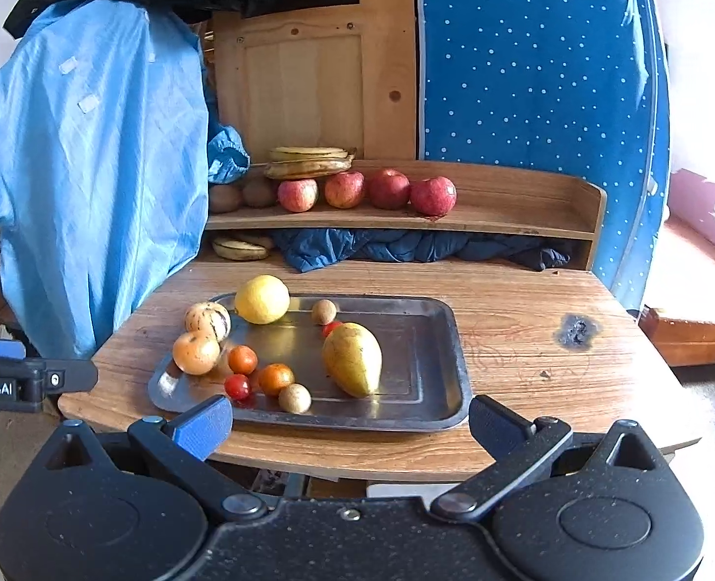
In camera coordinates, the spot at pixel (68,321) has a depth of 374mm.
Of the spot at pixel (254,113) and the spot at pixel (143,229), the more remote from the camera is the spot at pixel (254,113).
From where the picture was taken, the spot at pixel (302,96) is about 550mm away.
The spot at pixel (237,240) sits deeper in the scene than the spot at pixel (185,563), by 526mm.
